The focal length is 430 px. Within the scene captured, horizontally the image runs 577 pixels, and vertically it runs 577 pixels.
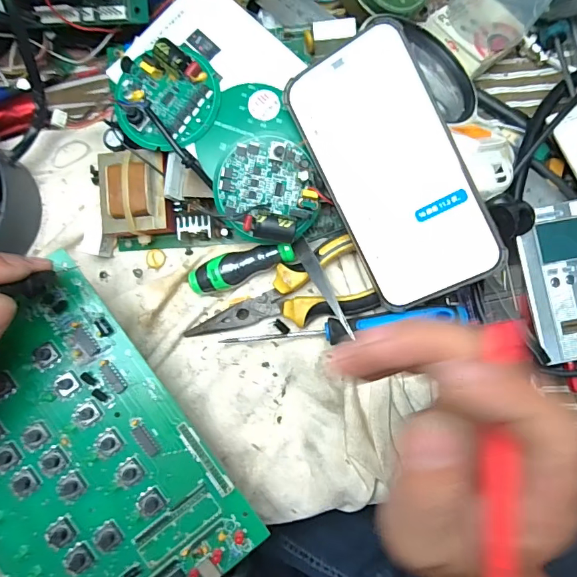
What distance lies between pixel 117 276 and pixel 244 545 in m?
0.208

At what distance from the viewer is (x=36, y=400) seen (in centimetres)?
25.6

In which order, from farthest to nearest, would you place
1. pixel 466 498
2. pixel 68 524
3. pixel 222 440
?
pixel 222 440 > pixel 68 524 > pixel 466 498

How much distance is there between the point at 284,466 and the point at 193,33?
12.00 inches

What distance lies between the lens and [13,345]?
0.844 feet

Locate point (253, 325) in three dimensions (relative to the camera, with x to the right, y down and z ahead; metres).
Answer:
(-0.025, 0.027, 0.312)

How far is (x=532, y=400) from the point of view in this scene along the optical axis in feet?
0.406

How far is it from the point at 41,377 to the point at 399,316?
0.740 ft

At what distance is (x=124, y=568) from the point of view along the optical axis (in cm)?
24.9

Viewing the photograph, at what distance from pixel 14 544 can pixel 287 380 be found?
185 mm

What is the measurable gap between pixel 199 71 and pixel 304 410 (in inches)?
9.34

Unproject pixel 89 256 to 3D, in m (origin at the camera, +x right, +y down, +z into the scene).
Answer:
(-0.155, -0.025, 0.334)

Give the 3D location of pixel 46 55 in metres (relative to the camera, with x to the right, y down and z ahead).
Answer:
(-0.198, -0.190, 0.350)

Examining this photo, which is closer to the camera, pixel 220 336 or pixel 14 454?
pixel 14 454

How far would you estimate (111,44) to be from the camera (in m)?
0.332

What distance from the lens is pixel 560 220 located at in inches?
11.16

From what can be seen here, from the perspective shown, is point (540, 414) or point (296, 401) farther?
point (296, 401)

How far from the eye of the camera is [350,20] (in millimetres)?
295

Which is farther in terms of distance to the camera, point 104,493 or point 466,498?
point 104,493

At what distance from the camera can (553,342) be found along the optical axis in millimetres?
274

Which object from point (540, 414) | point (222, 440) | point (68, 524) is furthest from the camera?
point (222, 440)

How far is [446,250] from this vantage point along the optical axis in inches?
11.14

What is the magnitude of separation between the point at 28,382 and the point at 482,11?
403 millimetres
